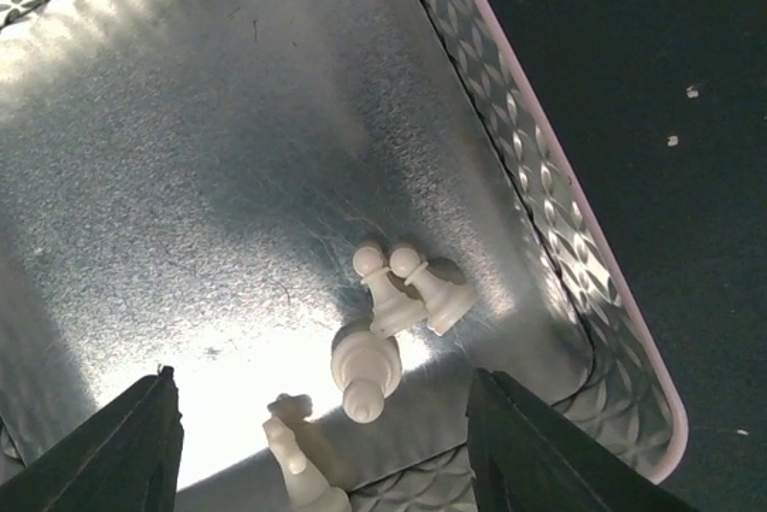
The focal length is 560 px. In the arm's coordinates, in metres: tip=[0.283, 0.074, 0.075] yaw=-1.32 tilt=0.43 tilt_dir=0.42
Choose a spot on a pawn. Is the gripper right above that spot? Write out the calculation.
Pawn: at (447, 299)
Spot straight below the gripper: (339, 320)
Offset right in the image ≈ 0.029 m
Offset up in the image ≈ 0.008 m
Image right, in the arm's axes = (cos(yaw), sin(yaw)) = (cos(-1.32), sin(-1.32)) = (0.248, -0.969)
Image up, in the arm's axes = (-sin(yaw), cos(yaw)) = (0.969, 0.248)
Move = offset right × image right + offset up × image up = 0.029 × (0.248, -0.969) + 0.008 × (0.969, 0.248) = (0.015, -0.026) m
Goal = tip + move = (0.283, 0.074) + (0.015, -0.026) = (0.298, 0.048) m
Length of the move = √(0.015² + (-0.026)²) = 0.030 m
Lined up (within 0.02 m)? 0.030 ≥ 0.02, so no
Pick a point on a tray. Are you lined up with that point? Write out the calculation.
Tray: at (141, 179)
Spot straight below the gripper: (339, 320)
Offset right in the image ≈ -0.058 m
Offset up in the image ≈ 0.041 m
Image right, in the arm's axes = (cos(yaw), sin(yaw)) = (cos(-1.32), sin(-1.32)) = (0.248, -0.969)
Image up, in the arm's axes = (-sin(yaw), cos(yaw)) = (0.969, 0.248)
Move = offset right × image right + offset up × image up = -0.058 × (0.248, -0.969) + 0.041 × (0.969, 0.248) = (0.025, 0.066) m
Goal = tip + move = (0.283, 0.074) + (0.025, 0.066) = (0.308, 0.140) m
Length of the move = √(0.025² + 0.066²) = 0.071 m
Lined up (within 0.02 m)? 0.071 ≥ 0.02, so no
